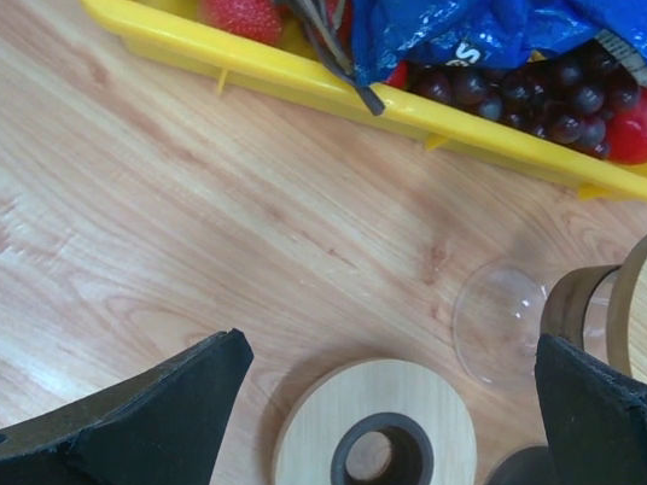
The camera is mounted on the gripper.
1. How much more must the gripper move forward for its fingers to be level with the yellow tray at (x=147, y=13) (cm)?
About 14 cm.
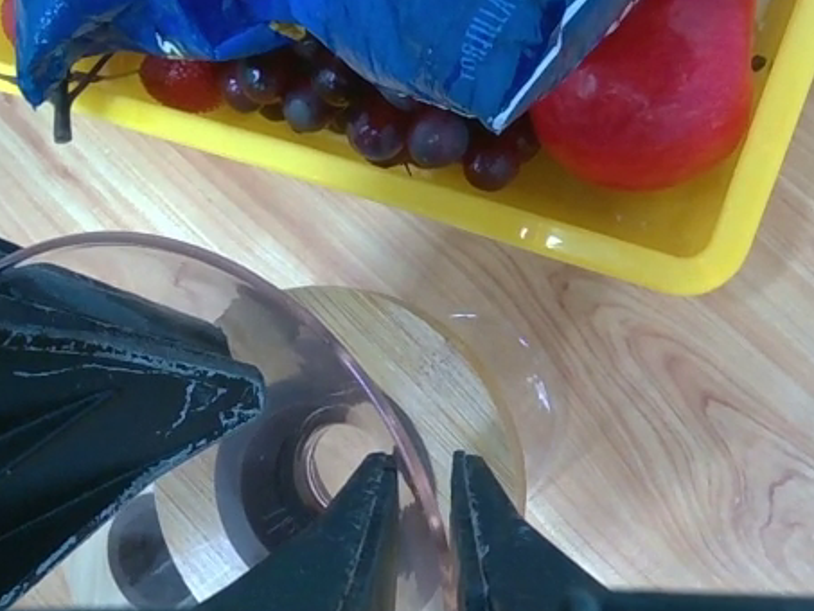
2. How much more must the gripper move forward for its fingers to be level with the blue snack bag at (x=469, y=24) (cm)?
About 8 cm.
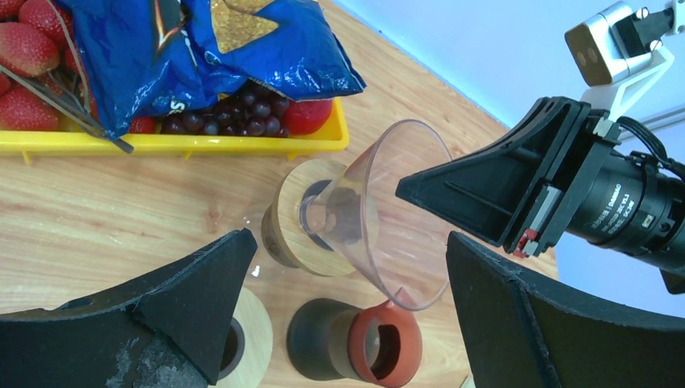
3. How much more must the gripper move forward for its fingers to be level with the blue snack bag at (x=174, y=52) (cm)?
About 18 cm.
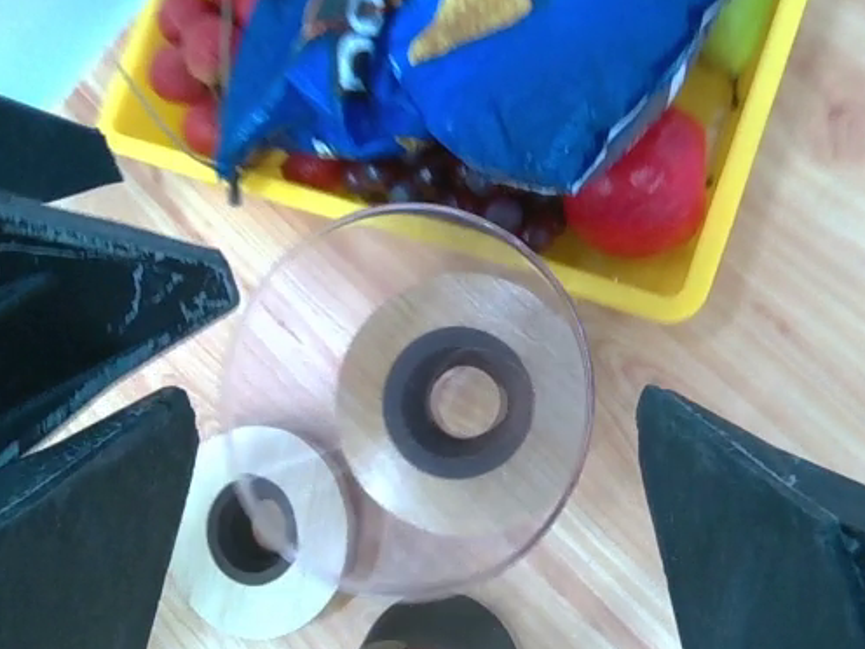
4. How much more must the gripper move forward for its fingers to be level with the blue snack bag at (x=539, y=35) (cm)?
About 20 cm.
